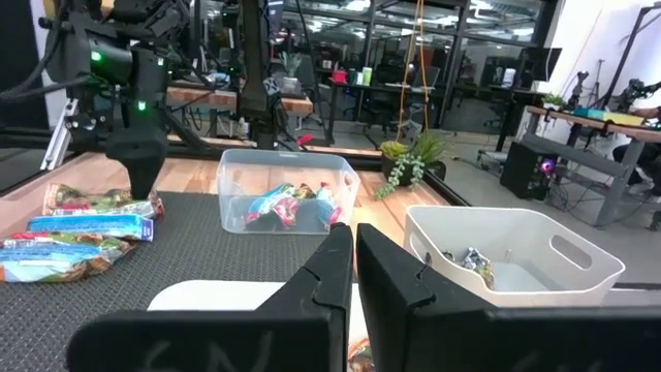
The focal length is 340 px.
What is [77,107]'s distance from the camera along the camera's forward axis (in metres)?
0.407

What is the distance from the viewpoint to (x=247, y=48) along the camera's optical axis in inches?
25.14

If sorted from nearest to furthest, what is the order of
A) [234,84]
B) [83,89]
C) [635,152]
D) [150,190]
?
[83,89]
[150,190]
[234,84]
[635,152]

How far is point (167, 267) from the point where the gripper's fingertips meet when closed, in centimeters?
33.3

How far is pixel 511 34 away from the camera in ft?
13.115

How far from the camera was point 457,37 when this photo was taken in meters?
4.003

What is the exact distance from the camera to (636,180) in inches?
113.58

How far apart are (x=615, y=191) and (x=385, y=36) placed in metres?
2.739

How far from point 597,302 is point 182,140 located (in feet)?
2.442

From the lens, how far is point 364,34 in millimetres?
3927

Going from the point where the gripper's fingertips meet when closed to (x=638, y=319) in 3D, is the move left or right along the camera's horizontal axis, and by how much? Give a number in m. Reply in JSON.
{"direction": "right", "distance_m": 0.022}

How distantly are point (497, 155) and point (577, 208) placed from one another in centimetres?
99.1

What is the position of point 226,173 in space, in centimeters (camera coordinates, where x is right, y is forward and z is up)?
(-15.8, 52.1, 2.0)

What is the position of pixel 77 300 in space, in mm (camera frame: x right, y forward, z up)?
(-236, 313, -107)

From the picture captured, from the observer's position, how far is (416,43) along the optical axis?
3.906m

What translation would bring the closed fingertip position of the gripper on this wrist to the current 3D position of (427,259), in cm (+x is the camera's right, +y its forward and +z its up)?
(9.1, 23.6, -5.8)

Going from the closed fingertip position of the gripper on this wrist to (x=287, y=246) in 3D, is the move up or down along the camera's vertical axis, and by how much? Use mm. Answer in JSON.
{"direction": "down", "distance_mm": 61}

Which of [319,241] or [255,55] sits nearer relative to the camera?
[319,241]

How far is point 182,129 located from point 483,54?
4257 millimetres

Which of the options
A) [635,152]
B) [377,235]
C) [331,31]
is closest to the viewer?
[377,235]

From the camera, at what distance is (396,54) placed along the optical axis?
399.5 cm

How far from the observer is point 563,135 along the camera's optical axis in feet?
10.600

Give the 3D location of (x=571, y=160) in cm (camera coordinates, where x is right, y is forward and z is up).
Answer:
(202.8, 277.2, 21.0)

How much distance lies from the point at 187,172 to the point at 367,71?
331.2 cm

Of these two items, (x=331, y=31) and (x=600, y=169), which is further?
(x=331, y=31)

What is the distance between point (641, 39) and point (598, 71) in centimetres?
40.0
